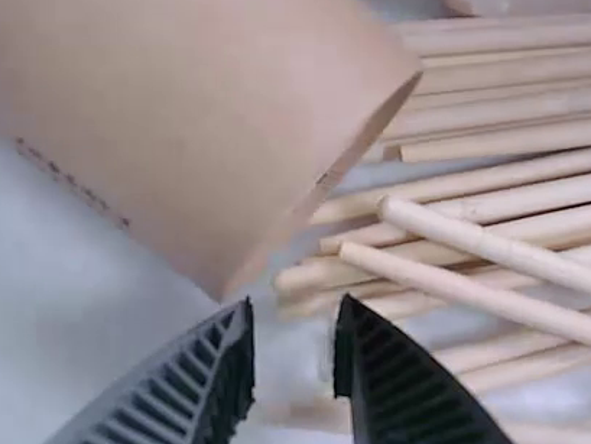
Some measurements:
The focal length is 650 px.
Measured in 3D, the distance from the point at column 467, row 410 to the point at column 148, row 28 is 7 cm.
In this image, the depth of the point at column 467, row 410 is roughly 10 cm.
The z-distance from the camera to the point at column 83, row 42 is 10 cm.
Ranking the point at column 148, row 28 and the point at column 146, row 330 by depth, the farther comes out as the point at column 146, row 330.
